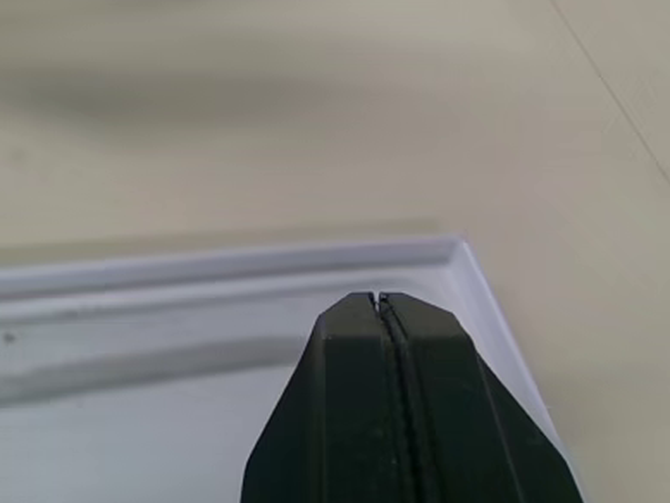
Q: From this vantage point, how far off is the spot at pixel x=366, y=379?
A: 7.1 centimeters.
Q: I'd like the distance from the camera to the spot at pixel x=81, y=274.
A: 14.9 centimeters.
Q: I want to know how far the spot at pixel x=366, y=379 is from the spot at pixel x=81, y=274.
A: 9.9 centimeters.
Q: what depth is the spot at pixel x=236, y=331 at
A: 15.8 centimeters.
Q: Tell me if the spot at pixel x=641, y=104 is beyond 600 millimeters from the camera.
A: No.
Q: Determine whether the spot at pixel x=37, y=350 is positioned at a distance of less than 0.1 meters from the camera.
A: No.
